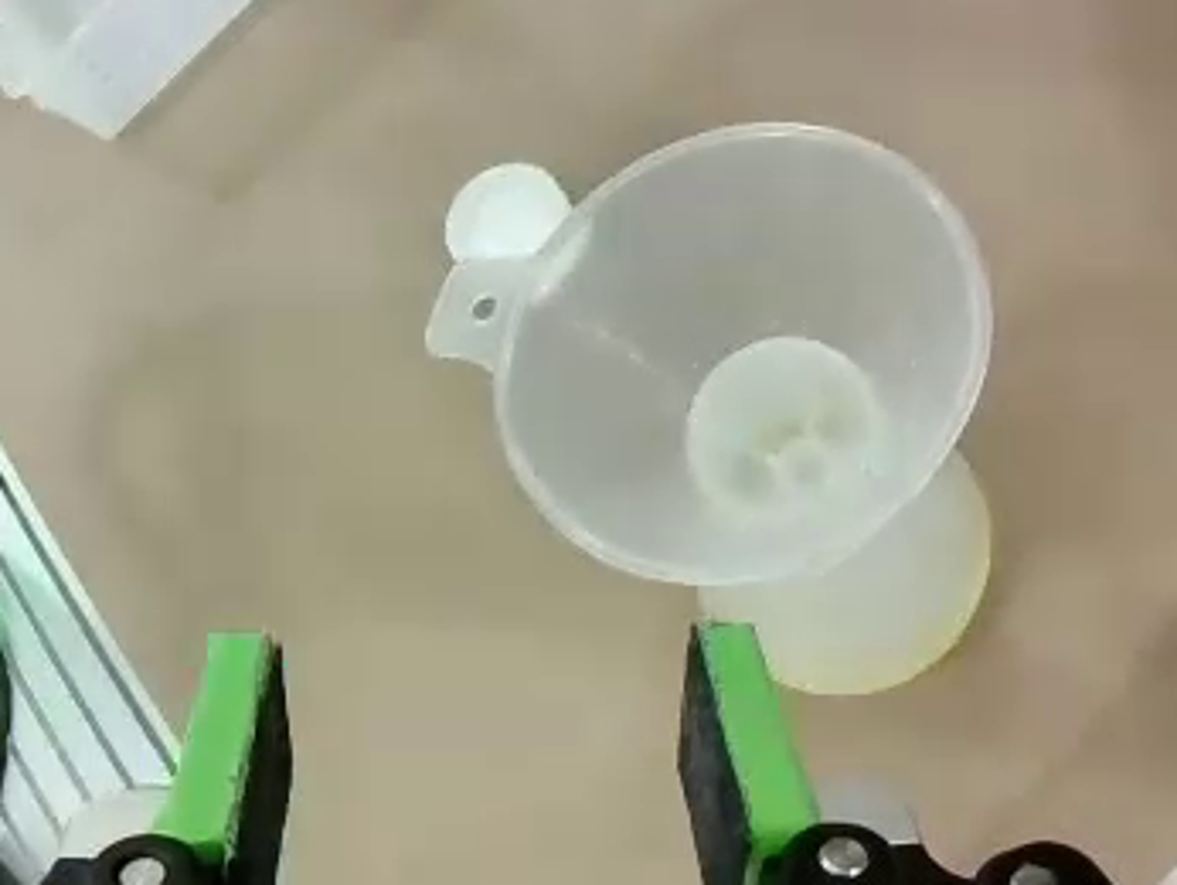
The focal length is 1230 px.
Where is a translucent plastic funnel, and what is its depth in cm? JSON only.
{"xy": [739, 352], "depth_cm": 28.5}
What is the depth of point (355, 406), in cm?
51.8
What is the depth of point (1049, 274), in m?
0.419
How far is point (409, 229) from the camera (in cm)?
53.4
